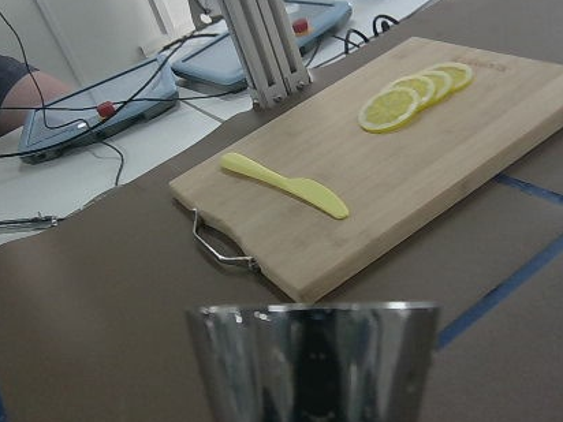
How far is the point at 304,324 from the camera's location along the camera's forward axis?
11.7 cm

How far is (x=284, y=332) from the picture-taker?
0.118m

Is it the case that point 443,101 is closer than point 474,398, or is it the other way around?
point 474,398

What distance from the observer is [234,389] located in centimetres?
12.2

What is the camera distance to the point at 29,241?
2.108 ft

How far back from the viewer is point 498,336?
377mm

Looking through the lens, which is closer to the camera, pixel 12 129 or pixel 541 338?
pixel 541 338

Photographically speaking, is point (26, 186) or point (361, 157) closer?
point (361, 157)

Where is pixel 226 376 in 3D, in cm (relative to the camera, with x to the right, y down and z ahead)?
(-1.1, 3.2, 12.2)

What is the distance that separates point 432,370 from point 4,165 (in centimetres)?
95.9

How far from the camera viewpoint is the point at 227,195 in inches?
22.22

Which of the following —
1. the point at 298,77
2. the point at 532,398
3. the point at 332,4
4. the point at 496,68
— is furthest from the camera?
the point at 332,4

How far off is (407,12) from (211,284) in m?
0.793

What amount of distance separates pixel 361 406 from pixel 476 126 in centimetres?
45.2

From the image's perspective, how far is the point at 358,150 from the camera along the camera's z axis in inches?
22.05

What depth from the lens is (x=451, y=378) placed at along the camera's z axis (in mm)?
364

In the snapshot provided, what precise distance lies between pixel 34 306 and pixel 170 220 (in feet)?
0.459

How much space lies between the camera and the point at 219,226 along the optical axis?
1.766 feet

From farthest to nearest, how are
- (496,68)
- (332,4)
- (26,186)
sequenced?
(332,4)
(26,186)
(496,68)

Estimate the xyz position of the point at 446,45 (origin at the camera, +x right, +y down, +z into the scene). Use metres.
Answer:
(0.175, -0.176, 0.676)

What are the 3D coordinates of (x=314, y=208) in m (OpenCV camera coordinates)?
(0.027, -0.002, 0.509)

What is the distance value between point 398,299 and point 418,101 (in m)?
0.223

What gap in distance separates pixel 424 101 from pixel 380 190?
122 millimetres
